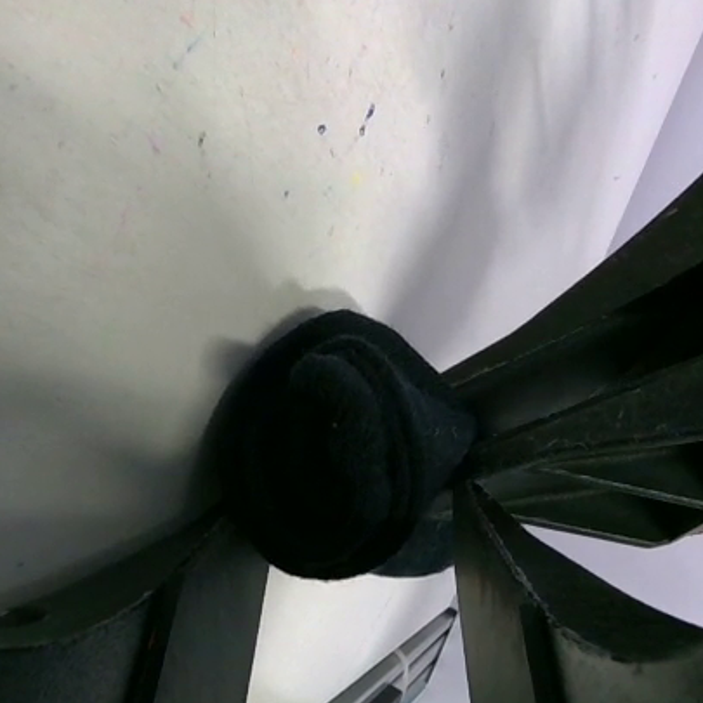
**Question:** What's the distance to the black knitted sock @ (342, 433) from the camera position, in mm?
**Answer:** About 117 mm.

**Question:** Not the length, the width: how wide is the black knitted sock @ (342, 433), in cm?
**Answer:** roughly 4.2 cm

